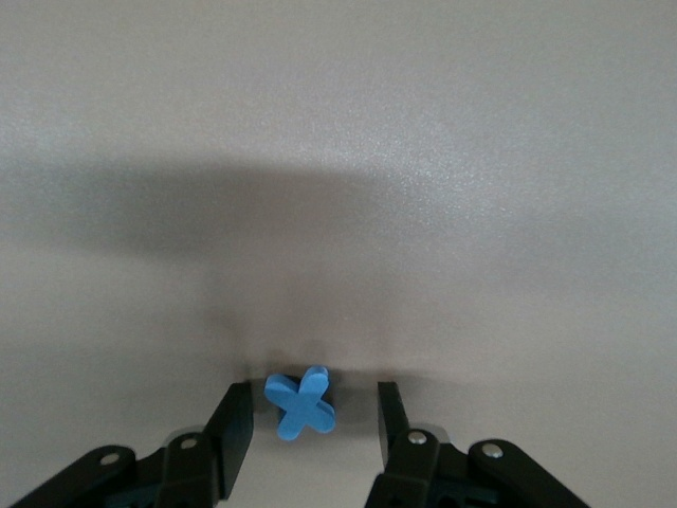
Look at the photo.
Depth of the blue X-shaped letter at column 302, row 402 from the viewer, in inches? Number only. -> 5.9
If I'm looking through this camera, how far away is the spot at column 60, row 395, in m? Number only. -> 0.153
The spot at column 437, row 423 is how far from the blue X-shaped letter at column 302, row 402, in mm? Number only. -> 56
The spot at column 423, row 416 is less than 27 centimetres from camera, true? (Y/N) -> Y.
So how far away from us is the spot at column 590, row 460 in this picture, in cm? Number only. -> 16.9
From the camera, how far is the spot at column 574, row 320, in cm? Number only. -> 15.8
